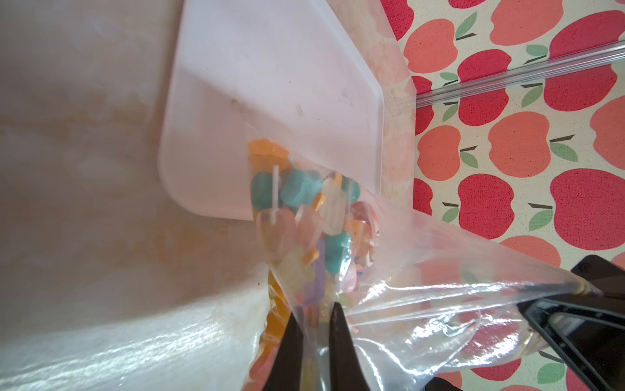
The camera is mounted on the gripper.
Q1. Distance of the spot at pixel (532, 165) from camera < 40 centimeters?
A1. nope

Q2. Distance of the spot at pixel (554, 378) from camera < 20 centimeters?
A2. nope

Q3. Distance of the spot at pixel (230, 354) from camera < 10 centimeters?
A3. nope

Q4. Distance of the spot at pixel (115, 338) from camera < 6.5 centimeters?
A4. nope

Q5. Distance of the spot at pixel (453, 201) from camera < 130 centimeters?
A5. yep

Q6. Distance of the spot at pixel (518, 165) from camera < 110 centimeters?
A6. yep

